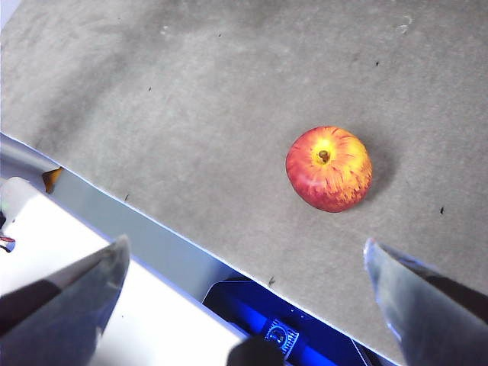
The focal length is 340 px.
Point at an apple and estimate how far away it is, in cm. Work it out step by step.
Location: (329, 168)
Edges: (299, 137), (361, 199)
Size in pixels = √((361 - 299)² + (199 - 137)²) = 88 px
Real size ≈ 7.4 cm
Depth = focal length · real size / size in pixels = 340 · 7.4 / 88 = 28.6 cm
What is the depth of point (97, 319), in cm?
10.7
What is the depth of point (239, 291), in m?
1.005
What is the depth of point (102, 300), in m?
0.109
